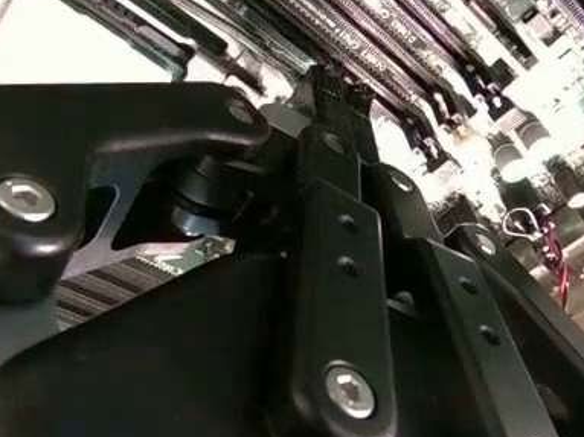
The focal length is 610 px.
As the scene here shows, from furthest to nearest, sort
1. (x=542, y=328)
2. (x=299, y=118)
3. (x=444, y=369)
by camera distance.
(x=299, y=118) > (x=542, y=328) > (x=444, y=369)

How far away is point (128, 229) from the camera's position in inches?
4.34

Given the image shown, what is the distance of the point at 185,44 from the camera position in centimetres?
14.3

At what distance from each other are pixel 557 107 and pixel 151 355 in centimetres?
14.5

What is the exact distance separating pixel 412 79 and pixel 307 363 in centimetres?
10.6

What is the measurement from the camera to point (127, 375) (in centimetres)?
6.6

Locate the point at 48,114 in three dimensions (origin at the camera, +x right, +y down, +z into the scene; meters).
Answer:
(-0.037, -0.016, 0.091)

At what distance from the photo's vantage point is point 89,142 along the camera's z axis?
91 mm

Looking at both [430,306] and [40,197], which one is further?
[430,306]

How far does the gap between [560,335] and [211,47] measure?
0.324 feet

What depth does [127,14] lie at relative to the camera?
0.446ft

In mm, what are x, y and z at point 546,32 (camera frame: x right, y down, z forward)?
(63, -46, 153)

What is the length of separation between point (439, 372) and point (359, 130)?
7.1 cm

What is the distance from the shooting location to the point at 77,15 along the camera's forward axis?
13.1 cm

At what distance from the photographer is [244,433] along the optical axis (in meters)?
0.067

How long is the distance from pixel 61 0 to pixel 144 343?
0.090 meters

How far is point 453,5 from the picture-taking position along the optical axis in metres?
0.146

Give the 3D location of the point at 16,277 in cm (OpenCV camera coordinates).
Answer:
(-3.4, 0.7, 7.3)

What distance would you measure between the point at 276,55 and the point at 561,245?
0.360ft

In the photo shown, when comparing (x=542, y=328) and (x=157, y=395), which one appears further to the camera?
(x=542, y=328)

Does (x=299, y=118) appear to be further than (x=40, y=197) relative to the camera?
Yes

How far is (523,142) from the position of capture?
17.4cm

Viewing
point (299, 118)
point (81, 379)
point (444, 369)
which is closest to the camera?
point (81, 379)
